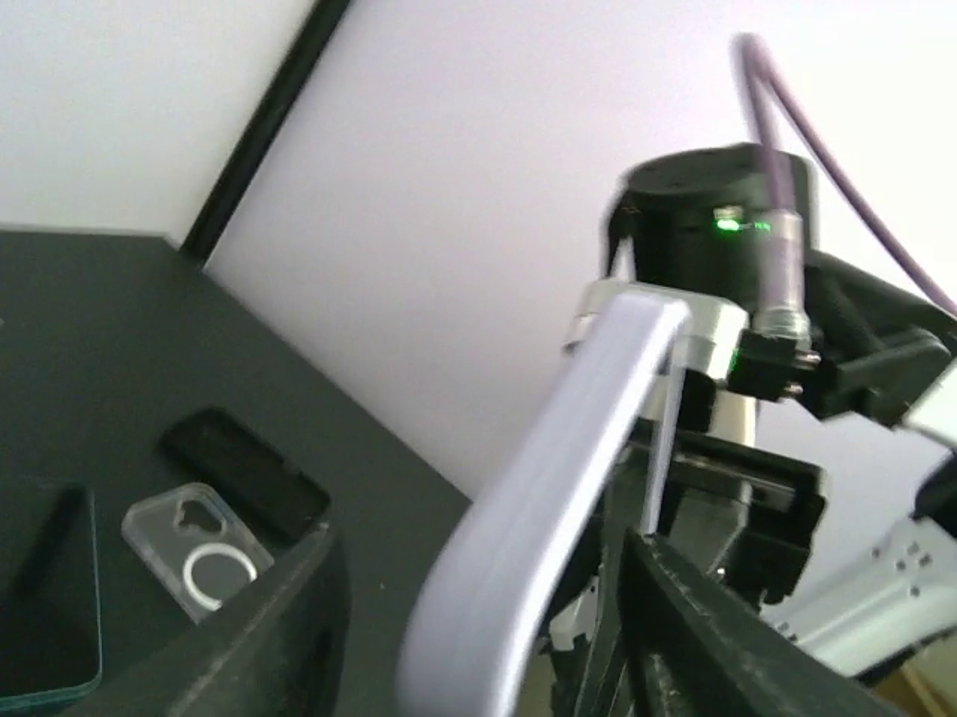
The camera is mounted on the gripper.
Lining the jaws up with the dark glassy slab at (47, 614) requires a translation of 0.251 meters left and 0.202 meters down.
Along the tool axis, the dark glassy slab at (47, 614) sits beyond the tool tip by 0.162 meters.
